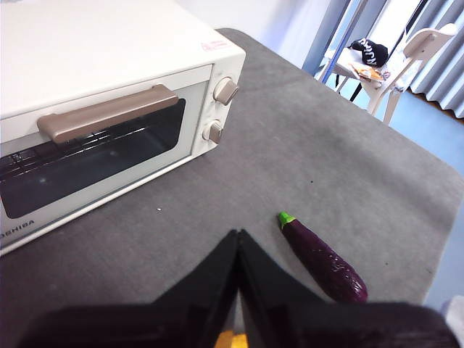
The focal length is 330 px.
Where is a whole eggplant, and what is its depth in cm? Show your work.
Location: (323, 259)
Edges: (306, 269), (332, 248)
Size in pixels = sqrt((332 - 306)**2 + (269 - 248)**2) = 33 px
Actual size ~ 4.8 cm
Depth = focal length * actual size / size in pixels = 330 * 4.8 / 33 = 48.0 cm
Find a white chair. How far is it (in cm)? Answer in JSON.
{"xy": [406, 58], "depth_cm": 168.1}
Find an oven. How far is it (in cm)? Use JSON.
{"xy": [109, 109], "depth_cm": 30.9}
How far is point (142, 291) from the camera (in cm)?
39.3
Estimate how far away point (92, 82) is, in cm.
30.9
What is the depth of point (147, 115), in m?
0.390
